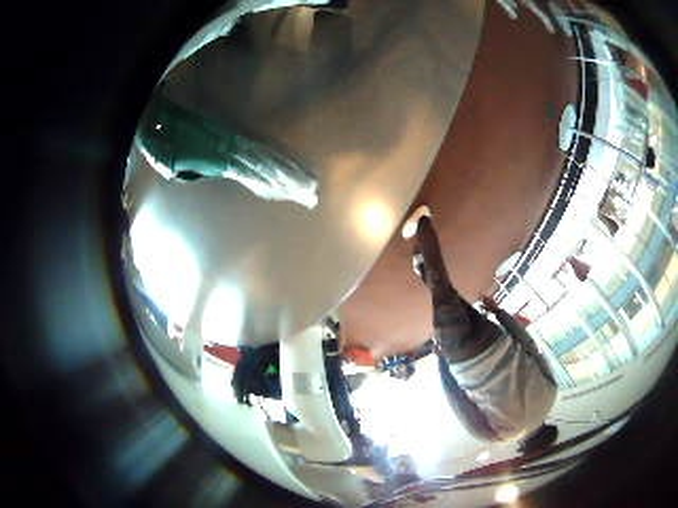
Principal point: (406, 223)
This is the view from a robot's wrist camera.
Now determine: the point at (441, 246) or the table at (361, 128), which is farther from the camera? Use a full sentence.
=> Of the pair the point at (441, 246) and the table at (361, 128), the one farther out is the point at (441, 246).
The point at (494, 132) or the point at (280, 271): which one is farther away from the camera? Use a full sentence.
=> Of the point at (494, 132) and the point at (280, 271), the one with the larger depth is the point at (494, 132).
The point at (465, 185) and the point at (426, 121): which is further from the camera? Use a full sentence.
=> From the camera's viewpoint, the farther of the point at (465, 185) and the point at (426, 121) is the point at (465, 185).
